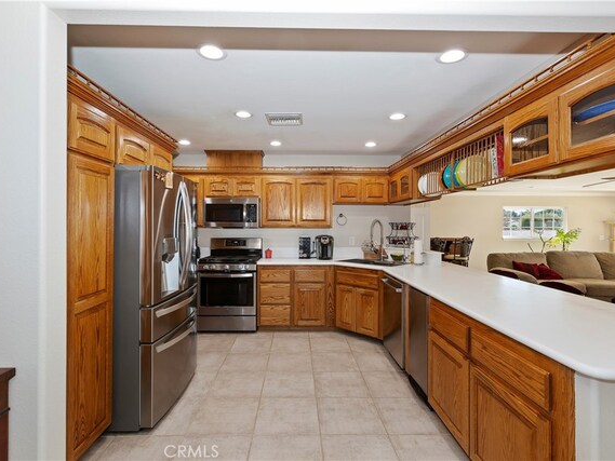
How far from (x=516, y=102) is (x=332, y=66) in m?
1.14

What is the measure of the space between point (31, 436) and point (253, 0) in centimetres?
178

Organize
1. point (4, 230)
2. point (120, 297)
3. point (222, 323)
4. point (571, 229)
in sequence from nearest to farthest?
point (4, 230), point (120, 297), point (222, 323), point (571, 229)

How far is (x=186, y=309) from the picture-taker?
249 centimetres

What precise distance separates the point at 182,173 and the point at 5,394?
357cm

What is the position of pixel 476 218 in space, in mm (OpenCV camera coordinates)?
(4281, -301, 8267)

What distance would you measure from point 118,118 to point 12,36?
0.92 metres

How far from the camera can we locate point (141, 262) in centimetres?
197

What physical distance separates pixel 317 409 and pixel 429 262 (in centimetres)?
216

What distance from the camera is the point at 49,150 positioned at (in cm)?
112

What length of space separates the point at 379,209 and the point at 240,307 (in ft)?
7.95

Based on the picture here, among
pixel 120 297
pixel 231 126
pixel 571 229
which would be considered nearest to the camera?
pixel 120 297

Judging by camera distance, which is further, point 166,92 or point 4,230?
point 166,92

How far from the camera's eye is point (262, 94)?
2.51 m

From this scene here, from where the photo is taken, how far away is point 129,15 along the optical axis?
1.21 metres

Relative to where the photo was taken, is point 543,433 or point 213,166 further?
point 213,166

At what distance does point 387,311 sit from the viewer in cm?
338

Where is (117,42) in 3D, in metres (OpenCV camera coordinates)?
(-1.11, -1.10, 1.82)

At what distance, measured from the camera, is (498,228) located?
834 centimetres

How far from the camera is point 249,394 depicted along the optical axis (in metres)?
2.54

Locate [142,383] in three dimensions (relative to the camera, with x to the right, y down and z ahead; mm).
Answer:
(-1066, 988, 2006)

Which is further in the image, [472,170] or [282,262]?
[282,262]

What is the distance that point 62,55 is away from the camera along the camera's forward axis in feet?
3.98
